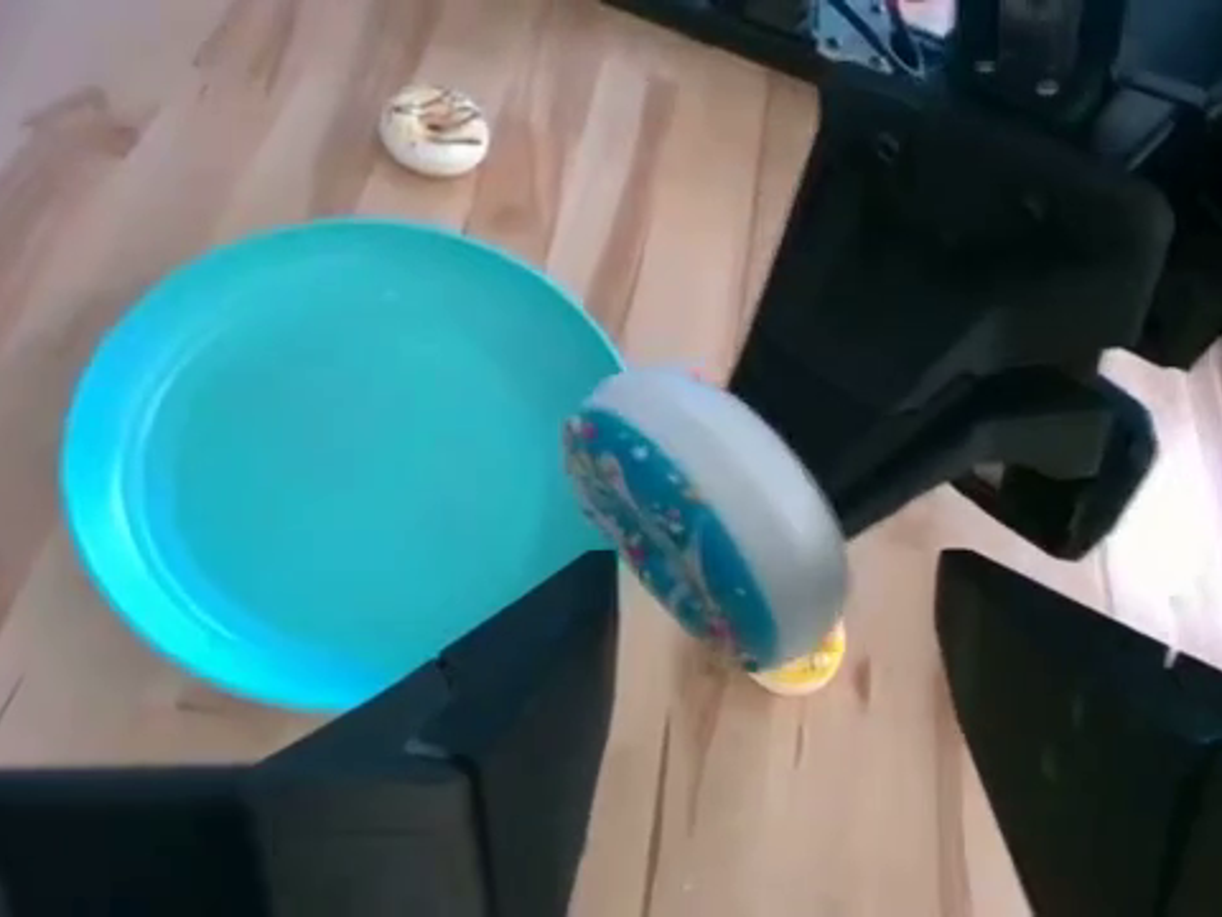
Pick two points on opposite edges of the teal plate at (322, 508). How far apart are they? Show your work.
Physical span ≈ 19.9 cm
Opposite edges: (105, 592), (567, 293)
Span in the image = sqrt((567 - 105)^2 + (592 - 293)^2) = 550 px
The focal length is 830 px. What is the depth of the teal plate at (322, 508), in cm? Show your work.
Distance = focal length * physical span / span in the image = 830 * 19.9 / 550 = 30.0 cm
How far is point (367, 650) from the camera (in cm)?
28.8
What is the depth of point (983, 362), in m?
0.128
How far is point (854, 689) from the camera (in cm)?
35.5
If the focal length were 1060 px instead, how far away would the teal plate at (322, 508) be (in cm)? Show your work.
Distance = focal length * physical span / span in the image = 1060 * 19.9 / 550 = 38.4 cm
